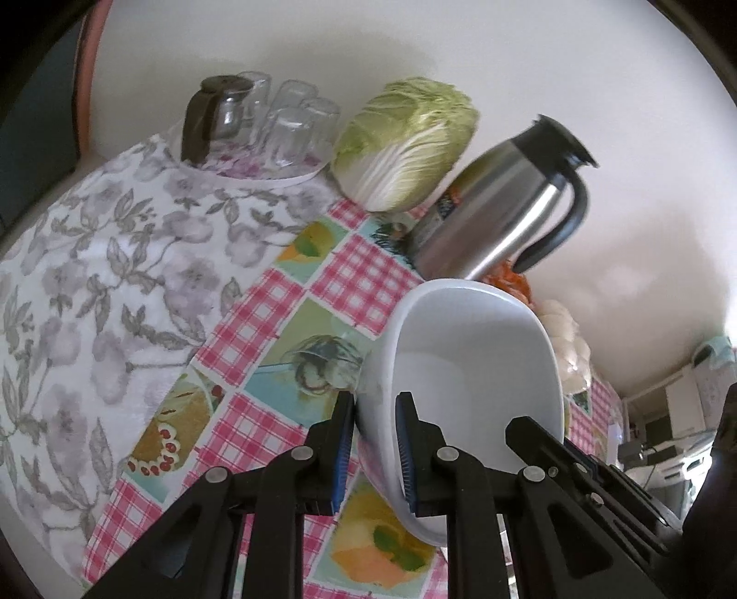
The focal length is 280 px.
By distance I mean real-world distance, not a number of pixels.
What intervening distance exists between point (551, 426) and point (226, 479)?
0.145m

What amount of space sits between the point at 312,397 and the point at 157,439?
0.142 metres

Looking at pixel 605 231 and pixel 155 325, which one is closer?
pixel 155 325

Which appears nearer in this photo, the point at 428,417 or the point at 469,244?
the point at 428,417

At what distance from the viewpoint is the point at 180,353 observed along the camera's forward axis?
20.0cm

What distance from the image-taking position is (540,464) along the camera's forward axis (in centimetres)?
10.6

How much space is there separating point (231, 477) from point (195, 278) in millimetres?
229

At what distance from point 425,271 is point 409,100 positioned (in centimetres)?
22.4

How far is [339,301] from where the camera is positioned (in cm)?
29.9

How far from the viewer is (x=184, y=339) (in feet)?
0.674

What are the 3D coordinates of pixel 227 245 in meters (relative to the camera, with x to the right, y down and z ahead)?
(-0.155, -0.084, 0.265)

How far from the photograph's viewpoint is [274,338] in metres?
0.248

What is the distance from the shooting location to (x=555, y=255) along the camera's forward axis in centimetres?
47.2

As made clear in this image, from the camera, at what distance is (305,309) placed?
276 millimetres

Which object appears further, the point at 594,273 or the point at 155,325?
the point at 594,273

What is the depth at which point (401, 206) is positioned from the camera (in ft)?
1.207

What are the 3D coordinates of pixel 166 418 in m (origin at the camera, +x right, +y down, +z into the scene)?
(-0.164, 0.075, 0.172)
